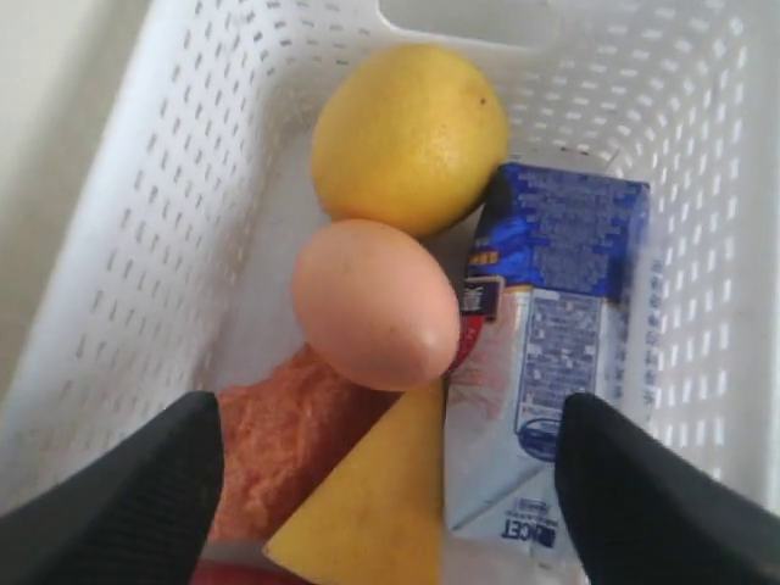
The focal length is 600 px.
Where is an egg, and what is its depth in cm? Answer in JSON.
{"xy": [375, 304], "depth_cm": 16.0}
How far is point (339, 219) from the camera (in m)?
0.184
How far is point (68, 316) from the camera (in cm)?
12.9
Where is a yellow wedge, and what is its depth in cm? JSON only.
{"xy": [371, 500], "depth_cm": 16.2}
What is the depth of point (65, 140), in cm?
23.2
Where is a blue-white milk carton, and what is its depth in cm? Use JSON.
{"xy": [549, 352], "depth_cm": 15.7}
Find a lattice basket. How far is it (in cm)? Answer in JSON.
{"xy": [110, 218], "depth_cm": 13.7}
